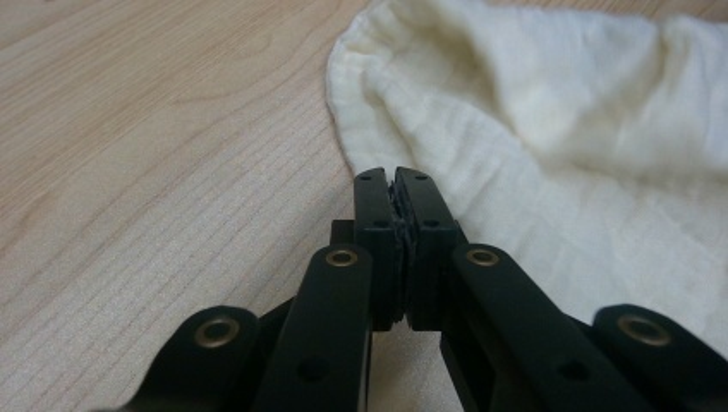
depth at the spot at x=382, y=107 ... 11.5cm.
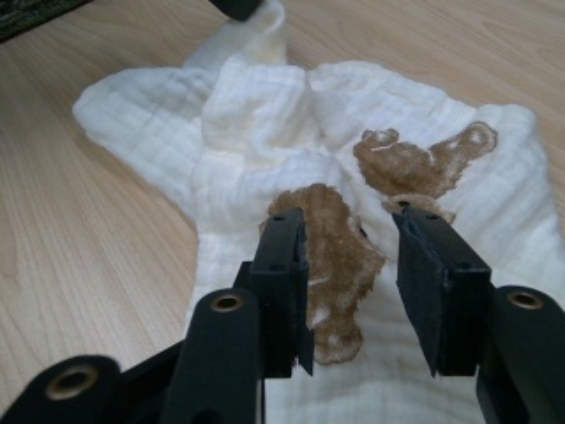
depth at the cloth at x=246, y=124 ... 17.3cm.
